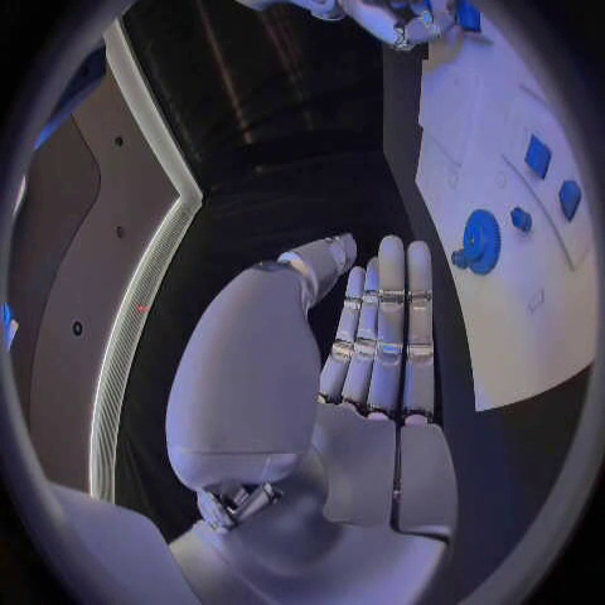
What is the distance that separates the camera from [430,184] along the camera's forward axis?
0.908 ft

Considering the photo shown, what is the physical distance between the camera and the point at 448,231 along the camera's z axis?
232 mm

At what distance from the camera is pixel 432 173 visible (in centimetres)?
25.4
